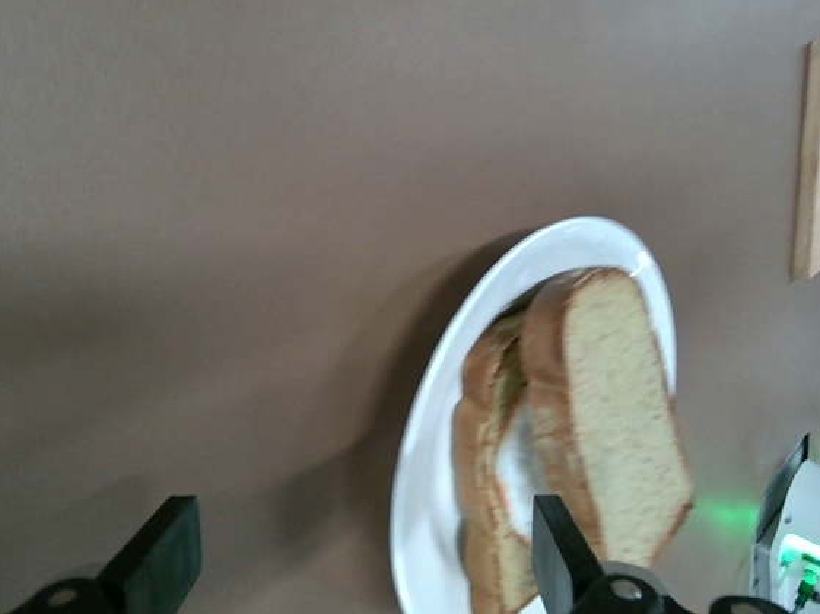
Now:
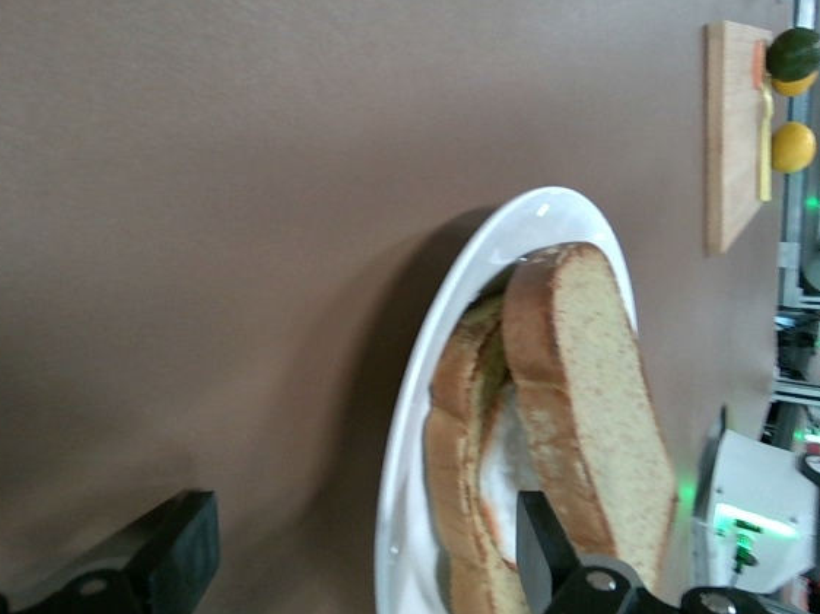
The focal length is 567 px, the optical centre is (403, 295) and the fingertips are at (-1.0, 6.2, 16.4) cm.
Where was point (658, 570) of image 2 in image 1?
[653, 563]
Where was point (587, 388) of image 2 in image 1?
[592, 394]
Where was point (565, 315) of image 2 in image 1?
[577, 331]
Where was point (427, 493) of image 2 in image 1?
[453, 467]
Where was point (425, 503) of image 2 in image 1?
[450, 475]
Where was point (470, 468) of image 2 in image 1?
[488, 450]
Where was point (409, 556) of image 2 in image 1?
[428, 511]
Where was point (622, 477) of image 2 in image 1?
[621, 475]
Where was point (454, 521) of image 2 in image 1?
[472, 492]
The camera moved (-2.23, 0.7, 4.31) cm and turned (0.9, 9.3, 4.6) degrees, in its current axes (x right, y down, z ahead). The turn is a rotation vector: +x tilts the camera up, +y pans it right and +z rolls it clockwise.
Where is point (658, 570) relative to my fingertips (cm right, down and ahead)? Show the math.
Match in image 1: (653, 563)
Lens distortion: small
Corrected for the turn = (653, 563) rotated by (-0.9, -9.3, -4.6) degrees = (570, 542)
Shift in x = 570 - 658 = -88 px
Pixels from centre = 570 - 403 = 167 px
Depth = (focal length * move right - pixels from centre * move ahead) / shift = (567 * (-2.23) - 167 * 4.31) / (-88) = (-1264.41 - 719.77) / (-88) = -1984.18 / (-88) = 22.5 cm
Right of the camera ≈ 10.3 cm
Down from the camera ≈ 11.1 cm
Offset = (right, down, depth) - fingertips = (10.3, 11.1, 22.5) - (-1.0, 6.2, 16.4) = (11.3, 4.9, 6.1) cm
Would the fingertips close on that exact spot? no
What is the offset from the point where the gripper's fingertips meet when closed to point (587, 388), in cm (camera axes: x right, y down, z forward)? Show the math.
Match in image 1: (592, 394)
Lens distortion: small
Corrected for the turn = (592, 394) rotated by (-0.9, -9.3, -4.6) degrees = (502, 388)
Shift in x = 502 - 587 = -85 px
Pixels from centre = 502 - 403 = 99 px
Depth = (focal length * move right - pixels from centre * move ahead) / shift = (567 * (-2.23) - 99 * 4.31) / (-85) = (-1264.41 - 426.69) / (-85) = -1691.1 / (-85) = 19.9 cm
Right of the camera = (x - centre x) * depth / focal length = (587 - 403) * 19.9 / 567 = 6.5 cm
Down from the camera = (y - centre y) * depth / focal length = (388 - 295) * 19.9 / 567 = 3.3 cm
Offset = (right, down, depth) - fingertips = (6.5, 3.3, 19.9) - (-1.0, 6.2, 16.4) = (7.5, -2.9, 3.5) cm
Would the fingertips close on that exact spot? no
